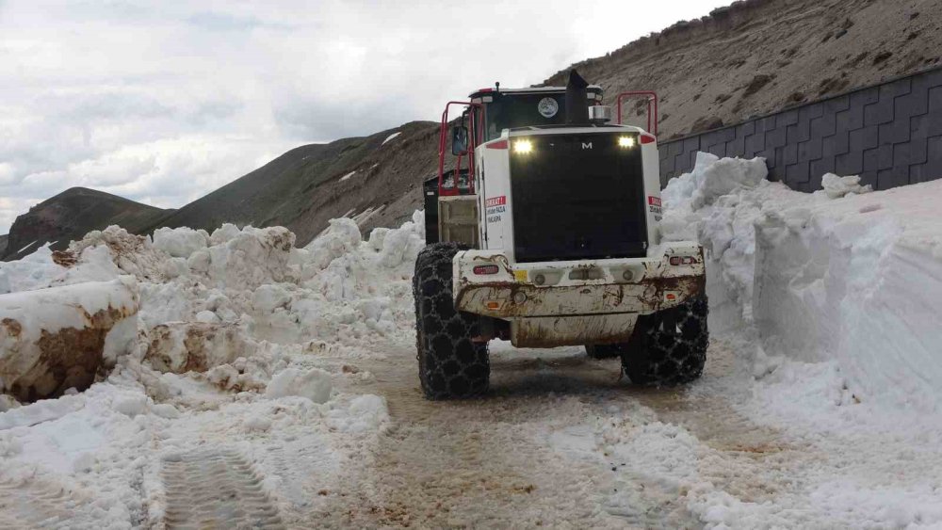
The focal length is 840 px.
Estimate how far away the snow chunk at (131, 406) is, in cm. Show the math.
Opposite edges: (115, 408), (149, 408)
Physical span ~ 24.6 cm
Span in the image = 149 - 115 = 34 px
Depth = focal length * physical span / span in the image = 840 * 24.6 / 34 = 607.8 cm
